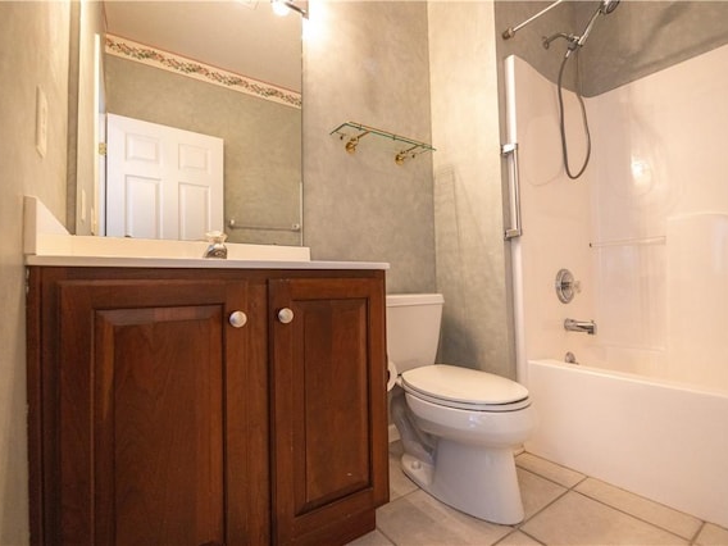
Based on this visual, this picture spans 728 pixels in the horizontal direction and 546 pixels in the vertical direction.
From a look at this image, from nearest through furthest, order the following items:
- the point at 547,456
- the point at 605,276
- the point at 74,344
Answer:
the point at 74,344 → the point at 547,456 → the point at 605,276

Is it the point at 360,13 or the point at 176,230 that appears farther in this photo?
the point at 360,13

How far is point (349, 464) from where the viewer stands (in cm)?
93

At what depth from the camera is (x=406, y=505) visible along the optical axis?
1.20 metres

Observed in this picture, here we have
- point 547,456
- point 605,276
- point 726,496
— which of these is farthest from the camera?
point 605,276

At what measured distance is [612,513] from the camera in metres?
1.13

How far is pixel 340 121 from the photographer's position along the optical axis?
5.29 feet

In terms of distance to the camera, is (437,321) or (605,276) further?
(605,276)

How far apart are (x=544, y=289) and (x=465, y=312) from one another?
14.7 inches

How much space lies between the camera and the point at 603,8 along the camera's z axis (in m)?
1.54

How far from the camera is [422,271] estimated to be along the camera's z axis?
1827 mm

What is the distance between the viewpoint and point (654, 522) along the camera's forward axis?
1.09 metres

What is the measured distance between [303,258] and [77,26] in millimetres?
969

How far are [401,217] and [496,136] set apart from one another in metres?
0.56

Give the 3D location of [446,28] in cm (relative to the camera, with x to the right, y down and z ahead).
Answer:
(44, -129, 184)

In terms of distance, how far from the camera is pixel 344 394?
0.92 m

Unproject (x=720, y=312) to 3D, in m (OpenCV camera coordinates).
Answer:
(1.58, 0.17, 1.55)

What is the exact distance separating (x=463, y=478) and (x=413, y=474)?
0.23 m

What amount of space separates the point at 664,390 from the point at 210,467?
140cm

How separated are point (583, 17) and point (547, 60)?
1.75 ft

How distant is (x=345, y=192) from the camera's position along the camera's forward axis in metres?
1.61

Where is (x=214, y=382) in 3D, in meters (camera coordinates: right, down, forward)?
(-0.32, 0.23, 0.75)
